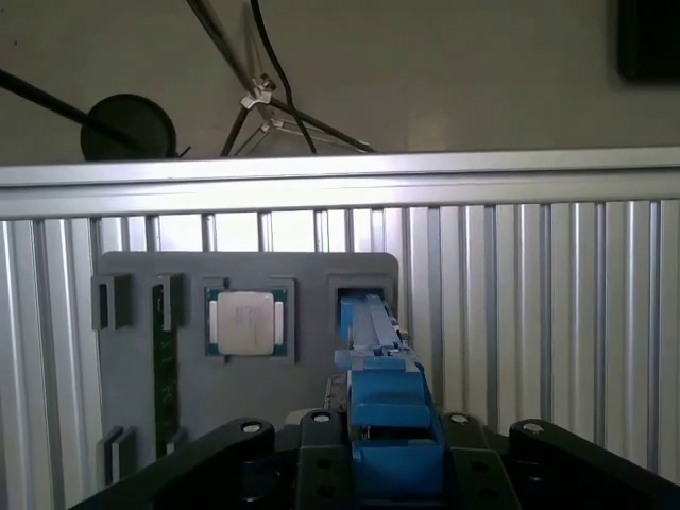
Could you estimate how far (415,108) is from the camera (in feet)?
3.587

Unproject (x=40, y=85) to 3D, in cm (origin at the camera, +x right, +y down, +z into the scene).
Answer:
(-77.2, -45.4, 107.5)

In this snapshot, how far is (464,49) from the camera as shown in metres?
1.094

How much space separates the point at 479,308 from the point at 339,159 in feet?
0.474

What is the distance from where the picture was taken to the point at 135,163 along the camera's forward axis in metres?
0.289

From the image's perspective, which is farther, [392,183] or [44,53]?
[44,53]

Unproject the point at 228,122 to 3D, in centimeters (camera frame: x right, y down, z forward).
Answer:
(-28.5, -35.8, 108.4)

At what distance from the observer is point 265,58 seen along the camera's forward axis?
1.079 meters

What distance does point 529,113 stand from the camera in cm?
110.1

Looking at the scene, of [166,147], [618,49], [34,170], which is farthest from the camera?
[618,49]

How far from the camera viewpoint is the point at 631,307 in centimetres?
30.3

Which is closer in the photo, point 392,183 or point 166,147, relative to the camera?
point 392,183

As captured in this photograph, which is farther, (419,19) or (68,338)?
(419,19)

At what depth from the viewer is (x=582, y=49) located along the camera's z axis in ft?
3.614

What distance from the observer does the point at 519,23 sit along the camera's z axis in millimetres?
1097

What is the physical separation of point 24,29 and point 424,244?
4.265 ft

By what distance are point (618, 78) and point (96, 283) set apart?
132.5cm

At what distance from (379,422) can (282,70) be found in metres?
1.104

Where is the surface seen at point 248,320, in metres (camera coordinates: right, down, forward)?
(-0.059, 0.039, 0.274)

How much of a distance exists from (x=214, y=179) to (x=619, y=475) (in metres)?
0.270

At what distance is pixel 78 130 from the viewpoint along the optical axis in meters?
1.092

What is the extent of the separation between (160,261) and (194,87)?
95.0cm

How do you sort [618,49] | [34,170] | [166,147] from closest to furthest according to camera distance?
[34,170] → [166,147] → [618,49]
